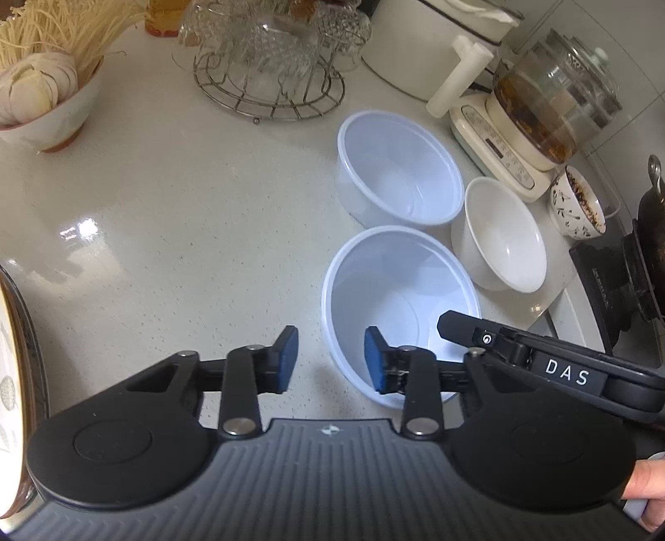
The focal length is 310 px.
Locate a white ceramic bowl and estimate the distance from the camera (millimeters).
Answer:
(503,237), 293 millimeters

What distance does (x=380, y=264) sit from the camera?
0.698 ft

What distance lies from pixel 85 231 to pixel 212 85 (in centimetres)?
18.3

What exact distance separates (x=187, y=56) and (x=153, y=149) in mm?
149

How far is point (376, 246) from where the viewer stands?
7.88 inches

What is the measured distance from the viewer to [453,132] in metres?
0.350

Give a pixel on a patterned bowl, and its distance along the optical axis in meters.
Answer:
[577, 208], 0.327 meters

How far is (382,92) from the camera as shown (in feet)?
1.136

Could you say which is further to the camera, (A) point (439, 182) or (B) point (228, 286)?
(A) point (439, 182)

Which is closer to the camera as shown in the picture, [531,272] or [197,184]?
[197,184]

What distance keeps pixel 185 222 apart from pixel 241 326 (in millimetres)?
83

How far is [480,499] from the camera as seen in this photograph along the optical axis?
0.037 metres

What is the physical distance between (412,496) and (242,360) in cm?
6.7

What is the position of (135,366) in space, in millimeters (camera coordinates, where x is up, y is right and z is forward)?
(-64, -120, 155)

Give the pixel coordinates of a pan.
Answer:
(648, 217)

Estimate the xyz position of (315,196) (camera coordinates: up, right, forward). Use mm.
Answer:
(51, -14, 248)

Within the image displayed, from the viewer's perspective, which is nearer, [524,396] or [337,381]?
[524,396]

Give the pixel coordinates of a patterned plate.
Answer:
[8, 375]

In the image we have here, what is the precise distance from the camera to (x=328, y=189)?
0.255 metres

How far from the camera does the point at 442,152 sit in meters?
0.259

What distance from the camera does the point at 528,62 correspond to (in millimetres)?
284
